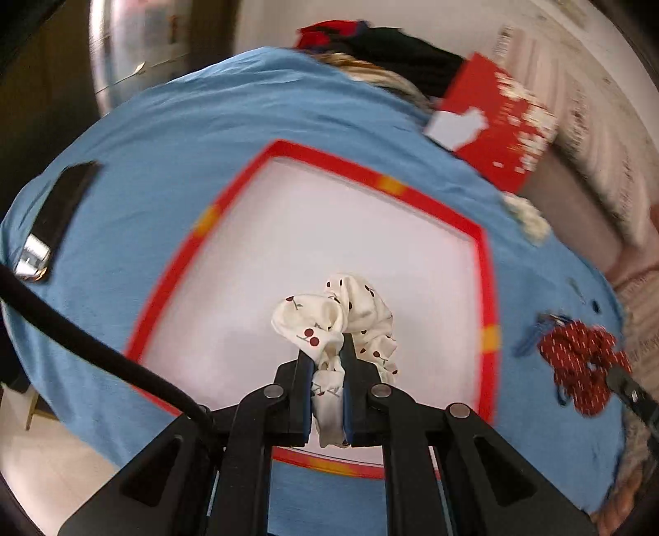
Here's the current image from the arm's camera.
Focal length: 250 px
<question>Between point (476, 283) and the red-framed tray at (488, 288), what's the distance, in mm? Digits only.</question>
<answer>22</answer>
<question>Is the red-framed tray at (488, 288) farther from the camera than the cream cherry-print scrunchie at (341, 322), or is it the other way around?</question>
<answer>red-framed tray</answer>
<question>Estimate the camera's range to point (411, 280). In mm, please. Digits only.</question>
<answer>224</answer>
